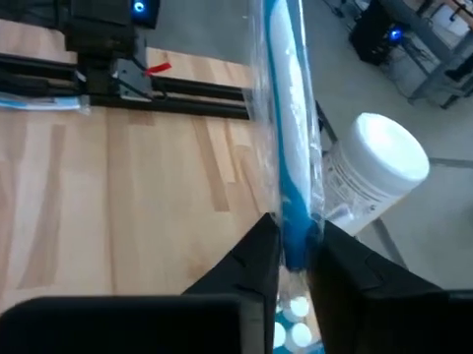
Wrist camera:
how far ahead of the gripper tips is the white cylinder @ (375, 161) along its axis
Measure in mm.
236 mm

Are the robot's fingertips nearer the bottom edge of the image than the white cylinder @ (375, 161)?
yes

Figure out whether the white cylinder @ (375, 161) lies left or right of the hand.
right

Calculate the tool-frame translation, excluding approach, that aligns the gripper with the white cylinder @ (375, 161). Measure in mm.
109 mm right / 54 mm down

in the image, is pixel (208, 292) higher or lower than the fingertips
lower

